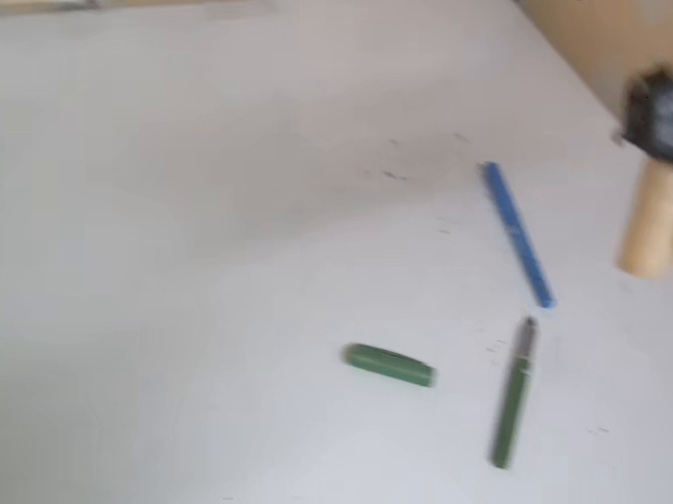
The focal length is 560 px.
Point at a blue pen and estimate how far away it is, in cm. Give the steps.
Pixel: (489, 169)
Endpoints: (488, 162), (547, 307)
Apparent size = √((547 − 488)² + (307 − 162)²) = 157 px
Physical size ≈ 13.8 cm
Distance = focal length × physical size ÷ apparent size = 560 × 13.8 ÷ 157 = 49.2 cm
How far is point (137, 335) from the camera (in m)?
0.331
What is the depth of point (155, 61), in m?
0.444
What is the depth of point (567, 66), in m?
0.657
